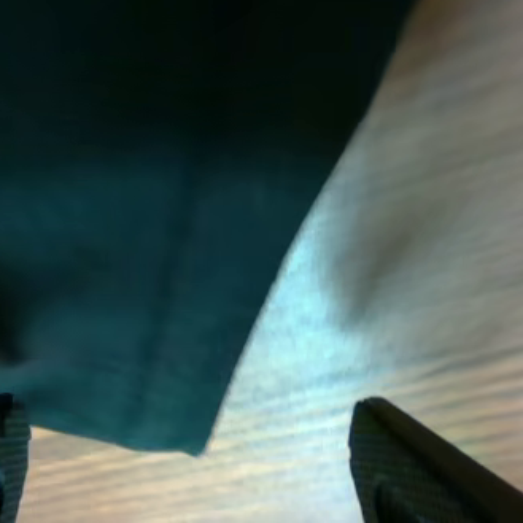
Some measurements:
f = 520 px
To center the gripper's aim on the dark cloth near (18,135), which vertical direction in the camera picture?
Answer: To face the dark cloth head-on, the arm should shift in its camera frame up.
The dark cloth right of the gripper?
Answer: no
